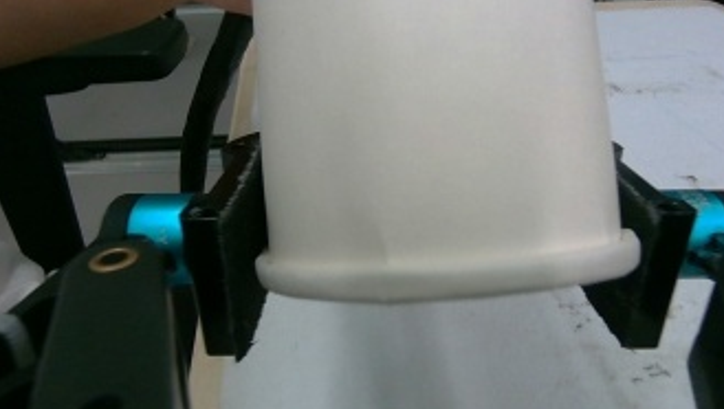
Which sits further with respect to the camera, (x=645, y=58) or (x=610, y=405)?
(x=645, y=58)

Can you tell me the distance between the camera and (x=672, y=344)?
7.37 inches

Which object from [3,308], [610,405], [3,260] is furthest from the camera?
[3,260]

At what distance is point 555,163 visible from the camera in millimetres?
75

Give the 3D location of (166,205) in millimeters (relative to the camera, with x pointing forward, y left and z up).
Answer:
(89, 36, 0)

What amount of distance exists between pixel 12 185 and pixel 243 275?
1.316 ft

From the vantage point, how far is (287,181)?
0.082 m

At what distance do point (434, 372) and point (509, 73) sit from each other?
0.449 feet

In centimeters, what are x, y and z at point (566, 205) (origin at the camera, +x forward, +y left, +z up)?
(7.6, -3.3, 0.0)

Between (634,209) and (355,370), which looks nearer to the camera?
(634,209)

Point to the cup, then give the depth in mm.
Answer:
(430,93), 73 mm

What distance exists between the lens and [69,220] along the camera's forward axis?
42.4cm

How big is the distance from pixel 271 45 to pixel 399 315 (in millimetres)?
146

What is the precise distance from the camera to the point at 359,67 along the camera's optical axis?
74 millimetres

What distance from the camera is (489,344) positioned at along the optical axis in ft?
0.622

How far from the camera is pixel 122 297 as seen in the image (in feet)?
0.215

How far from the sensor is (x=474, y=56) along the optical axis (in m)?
0.072

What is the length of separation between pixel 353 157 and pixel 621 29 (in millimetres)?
503
